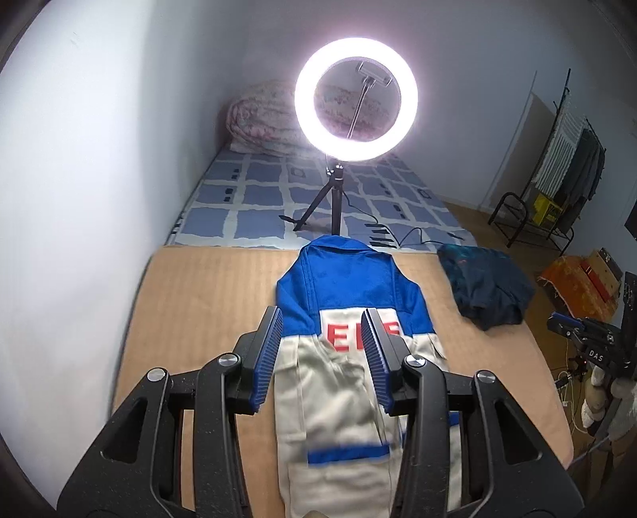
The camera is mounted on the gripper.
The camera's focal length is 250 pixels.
- How far is pixel [365, 155] from where the picture was taken, in centimeters? Answer in JSON.
- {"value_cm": 48.3}
- For this image, is the camera closer to pixel [186, 236] or not, when compared with pixel [161, 204]? Answer in JSON.
- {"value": false}
- Estimate the camera's range to pixel [122, 264]. Use centimeters. Answer in JSON.
- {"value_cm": 30.0}
- From pixel [161, 204], how far is pixel [186, 236], in centimeters? Answer in JSON.
- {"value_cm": 9.9}
